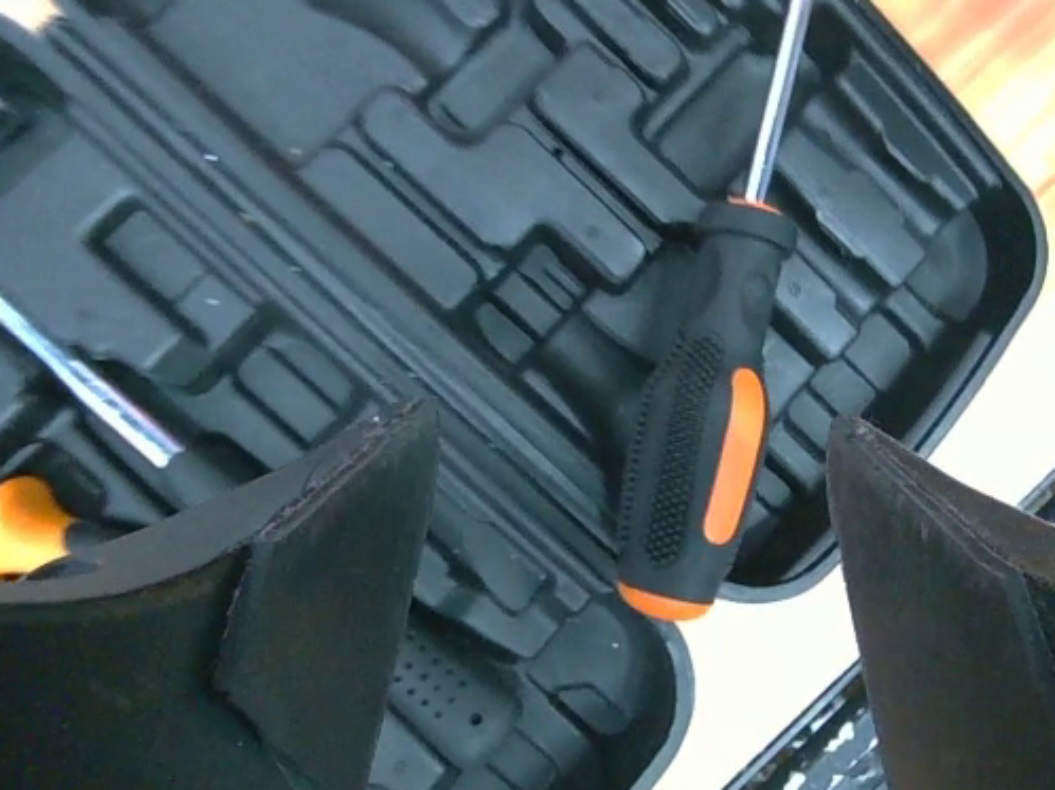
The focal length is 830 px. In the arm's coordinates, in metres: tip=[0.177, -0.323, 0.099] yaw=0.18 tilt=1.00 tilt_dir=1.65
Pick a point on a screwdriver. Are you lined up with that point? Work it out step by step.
Screwdriver: pixel (693, 460)
Spot straight below the gripper: (594, 427)
Offset right in the image ≈ 0.019 m
Offset up in the image ≈ -0.007 m
Image right, in the arm's axes = (cos(yaw), sin(yaw)) = (cos(0.18), sin(0.18)) = (0.984, 0.179)
Image up, in the arm's axes = (-sin(yaw), cos(yaw)) = (-0.179, 0.984)
Move = offset right × image right + offset up × image up = 0.019 × (0.984, 0.179) + (-0.007) × (-0.179, 0.984) = (0.020, -0.003) m
Target = tip + move = (0.177, -0.323) + (0.020, -0.003) = (0.197, -0.326) m
Distance to move = √(0.020² + (-0.003)²) = 0.02022 m
Lined up (within 0.02 m)? 0.02022 ≥ 0.02, so no
